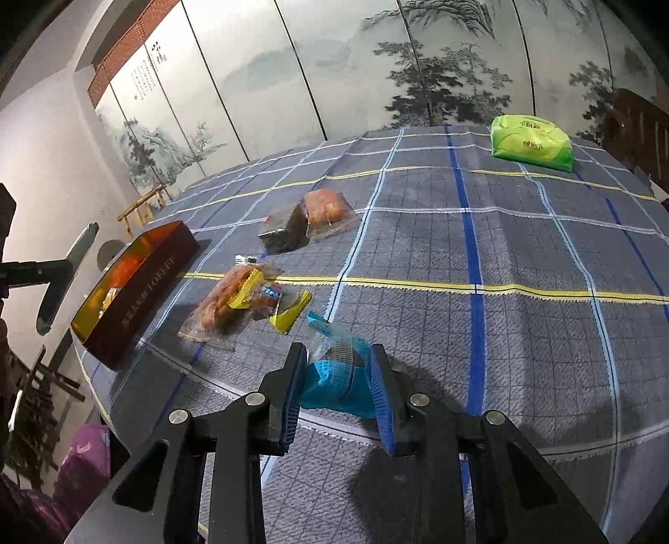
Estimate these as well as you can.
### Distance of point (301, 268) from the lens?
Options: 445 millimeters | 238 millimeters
238 millimeters

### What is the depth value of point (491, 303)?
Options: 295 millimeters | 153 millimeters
153 millimeters

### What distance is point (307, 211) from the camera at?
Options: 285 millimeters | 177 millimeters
285 millimeters

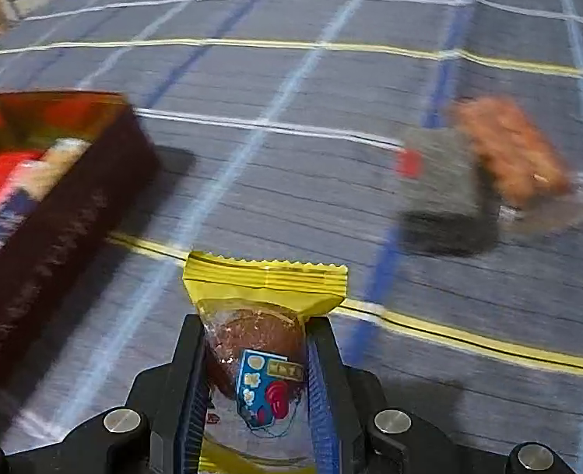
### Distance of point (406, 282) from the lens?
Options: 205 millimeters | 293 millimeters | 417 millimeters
205 millimeters

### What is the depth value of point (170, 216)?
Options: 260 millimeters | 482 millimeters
260 millimeters

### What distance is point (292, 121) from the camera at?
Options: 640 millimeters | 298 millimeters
298 millimeters

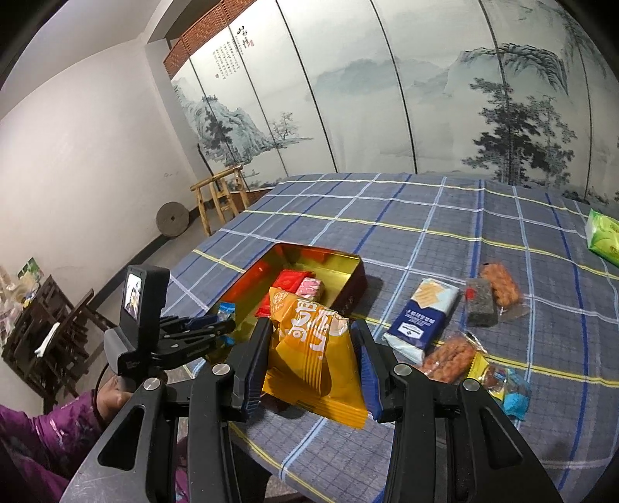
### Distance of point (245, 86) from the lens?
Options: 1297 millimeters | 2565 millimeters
1297 millimeters

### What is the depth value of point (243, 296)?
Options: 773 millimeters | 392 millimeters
392 millimeters

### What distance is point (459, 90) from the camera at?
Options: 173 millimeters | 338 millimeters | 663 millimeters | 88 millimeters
663 millimeters

